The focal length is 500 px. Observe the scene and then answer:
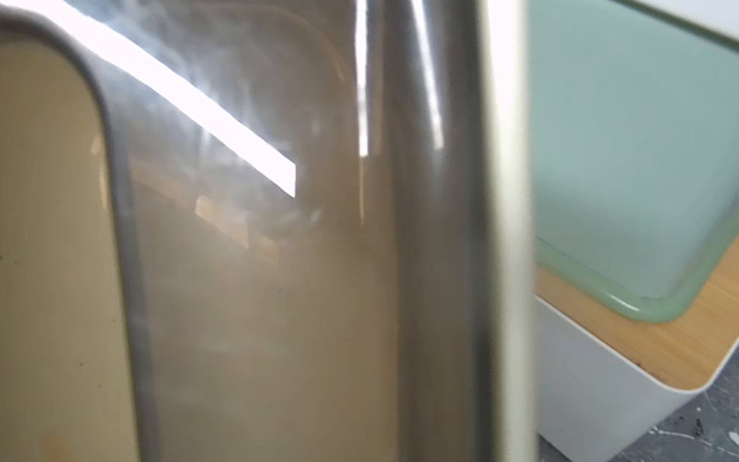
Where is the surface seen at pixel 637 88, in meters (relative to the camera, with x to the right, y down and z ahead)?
(0.079, -0.037, 0.160)

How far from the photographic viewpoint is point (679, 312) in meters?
0.204

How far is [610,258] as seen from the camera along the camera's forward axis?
0.197m

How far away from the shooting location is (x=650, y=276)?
194mm

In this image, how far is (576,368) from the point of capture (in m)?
0.209

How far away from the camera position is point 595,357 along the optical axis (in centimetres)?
20.1

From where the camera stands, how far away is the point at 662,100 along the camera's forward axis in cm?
15.7

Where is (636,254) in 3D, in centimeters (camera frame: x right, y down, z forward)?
(9.8, 1.0, 19.0)

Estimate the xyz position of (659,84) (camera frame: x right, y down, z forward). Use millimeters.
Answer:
(83, -37, 155)

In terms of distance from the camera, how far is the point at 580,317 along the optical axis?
20.6 centimetres

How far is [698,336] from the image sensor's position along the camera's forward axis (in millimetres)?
202

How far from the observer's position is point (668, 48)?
0.151m
